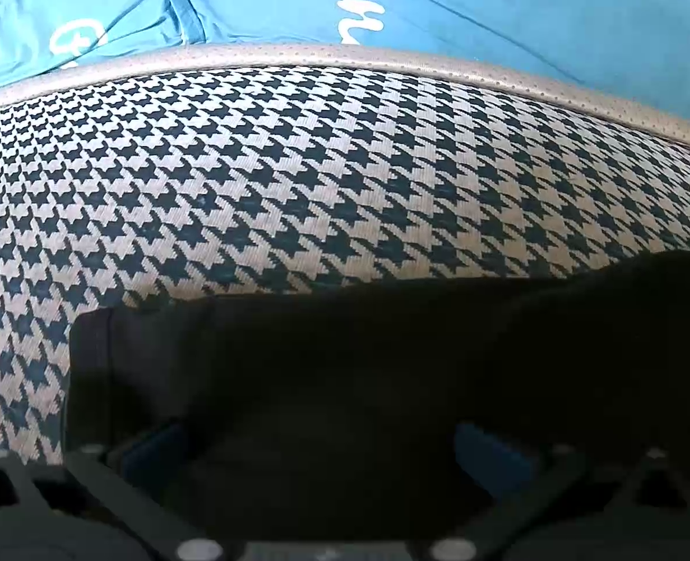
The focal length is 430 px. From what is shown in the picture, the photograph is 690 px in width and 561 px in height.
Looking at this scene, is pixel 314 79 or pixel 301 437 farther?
pixel 314 79

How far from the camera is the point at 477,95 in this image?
291 millimetres

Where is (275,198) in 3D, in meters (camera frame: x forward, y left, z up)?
(0.215, 0.035, 0.042)

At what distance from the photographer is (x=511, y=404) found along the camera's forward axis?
134 mm

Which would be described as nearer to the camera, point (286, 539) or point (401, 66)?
point (286, 539)

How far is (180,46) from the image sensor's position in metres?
0.328

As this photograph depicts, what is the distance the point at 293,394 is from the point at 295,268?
67mm

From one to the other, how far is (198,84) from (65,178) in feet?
0.414

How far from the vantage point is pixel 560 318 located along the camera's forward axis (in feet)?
0.492

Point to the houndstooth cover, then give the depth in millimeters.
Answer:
[259, 172], 227 millimeters

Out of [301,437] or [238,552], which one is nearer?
[238,552]

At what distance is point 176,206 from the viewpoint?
0.212 meters

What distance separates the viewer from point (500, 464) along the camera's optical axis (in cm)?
10.1

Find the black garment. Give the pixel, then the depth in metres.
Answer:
(375,363), 0.142 metres

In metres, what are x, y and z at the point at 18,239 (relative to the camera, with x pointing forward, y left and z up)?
(0.201, 0.192, 0.030)

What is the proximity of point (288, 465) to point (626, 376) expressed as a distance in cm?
13.0

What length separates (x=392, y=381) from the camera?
0.139m

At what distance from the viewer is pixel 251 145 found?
0.241 m

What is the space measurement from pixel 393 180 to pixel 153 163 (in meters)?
0.141
